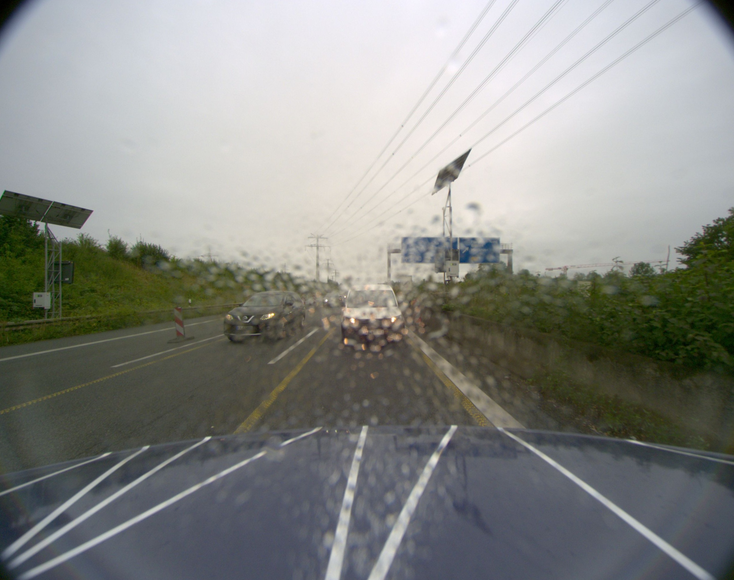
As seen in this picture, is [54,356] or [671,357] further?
[54,356]

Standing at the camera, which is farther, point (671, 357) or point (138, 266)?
point (138, 266)

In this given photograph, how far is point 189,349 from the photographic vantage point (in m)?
8.32

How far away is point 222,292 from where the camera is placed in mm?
34178

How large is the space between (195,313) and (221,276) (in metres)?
26.0

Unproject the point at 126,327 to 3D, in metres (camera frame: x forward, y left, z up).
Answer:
(13.58, 12.49, -1.96)

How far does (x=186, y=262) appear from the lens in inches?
1405

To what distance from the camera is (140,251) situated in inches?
1088

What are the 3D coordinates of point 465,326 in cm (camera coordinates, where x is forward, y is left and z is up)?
(716, -270, -99)

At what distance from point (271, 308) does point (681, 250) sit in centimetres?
4301

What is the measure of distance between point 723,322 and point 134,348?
12.6 meters

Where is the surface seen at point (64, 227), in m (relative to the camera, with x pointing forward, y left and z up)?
(13.36, 15.37, 3.16)

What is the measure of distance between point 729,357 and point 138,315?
19.9m

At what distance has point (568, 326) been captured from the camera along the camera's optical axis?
3.70m

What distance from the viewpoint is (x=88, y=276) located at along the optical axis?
770 inches

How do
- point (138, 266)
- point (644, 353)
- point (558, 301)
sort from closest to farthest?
point (644, 353) < point (558, 301) < point (138, 266)

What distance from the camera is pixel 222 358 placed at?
694 cm

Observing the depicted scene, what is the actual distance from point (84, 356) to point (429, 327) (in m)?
11.1

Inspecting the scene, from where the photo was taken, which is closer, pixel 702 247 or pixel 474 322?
pixel 474 322

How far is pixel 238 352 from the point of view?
773cm

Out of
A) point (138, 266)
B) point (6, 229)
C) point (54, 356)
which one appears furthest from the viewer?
point (138, 266)

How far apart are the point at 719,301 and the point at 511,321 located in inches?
110

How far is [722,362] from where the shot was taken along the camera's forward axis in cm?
202
